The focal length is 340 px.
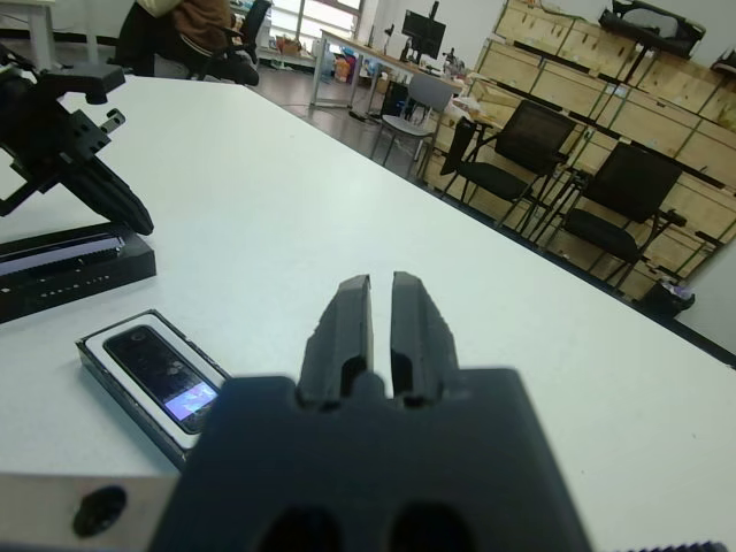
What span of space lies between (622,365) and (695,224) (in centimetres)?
233.5

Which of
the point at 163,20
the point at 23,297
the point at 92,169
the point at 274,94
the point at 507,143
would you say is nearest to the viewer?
the point at 23,297

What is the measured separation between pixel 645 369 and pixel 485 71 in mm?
2813

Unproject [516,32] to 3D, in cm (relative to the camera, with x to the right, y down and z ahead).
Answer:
(96.4, -184.1, 236.9)

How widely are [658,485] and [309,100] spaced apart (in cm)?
411.0

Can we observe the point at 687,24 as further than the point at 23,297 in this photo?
Yes

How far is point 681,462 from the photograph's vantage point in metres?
0.323

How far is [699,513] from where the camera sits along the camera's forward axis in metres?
0.281

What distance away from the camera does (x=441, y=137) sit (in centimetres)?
265.3

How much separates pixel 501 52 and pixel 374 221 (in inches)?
106.27

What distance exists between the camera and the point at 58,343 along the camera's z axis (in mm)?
220

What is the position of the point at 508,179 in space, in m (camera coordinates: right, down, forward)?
(0.848, -0.755, 2.237)

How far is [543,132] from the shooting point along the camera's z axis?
7.365 ft

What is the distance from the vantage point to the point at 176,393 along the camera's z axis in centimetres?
20.1

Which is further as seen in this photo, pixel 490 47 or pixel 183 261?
pixel 490 47

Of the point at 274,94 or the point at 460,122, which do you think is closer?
the point at 460,122

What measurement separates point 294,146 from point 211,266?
443 millimetres

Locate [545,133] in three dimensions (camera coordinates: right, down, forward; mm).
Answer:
(1091, -1059, 2236)

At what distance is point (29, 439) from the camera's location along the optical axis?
0.175 meters

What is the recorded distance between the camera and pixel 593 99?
2202 mm

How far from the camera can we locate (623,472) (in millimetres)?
292

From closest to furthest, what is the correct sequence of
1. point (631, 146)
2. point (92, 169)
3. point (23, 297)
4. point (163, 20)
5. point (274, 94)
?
point (23, 297) → point (92, 169) → point (163, 20) → point (631, 146) → point (274, 94)

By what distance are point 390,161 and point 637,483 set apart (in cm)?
294.2
